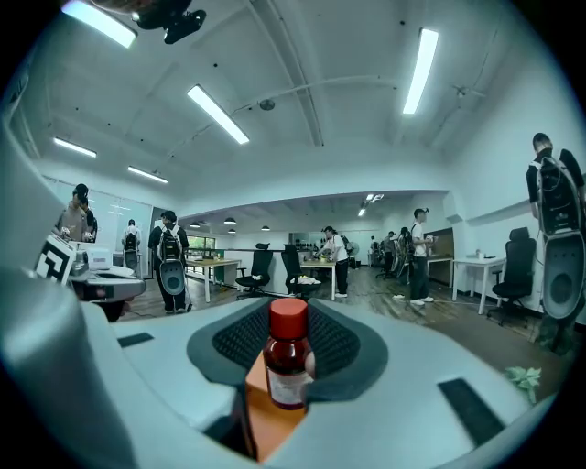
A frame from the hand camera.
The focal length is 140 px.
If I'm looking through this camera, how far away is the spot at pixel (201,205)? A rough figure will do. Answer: 13 ft.
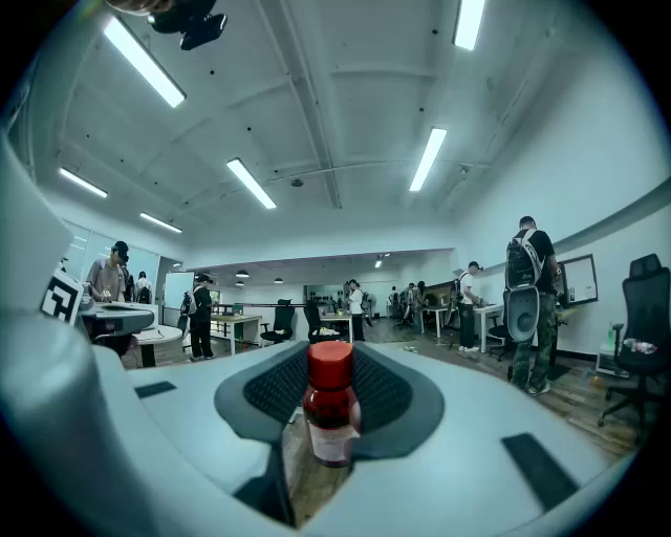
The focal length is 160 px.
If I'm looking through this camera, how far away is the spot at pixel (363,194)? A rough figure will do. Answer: 12 ft.
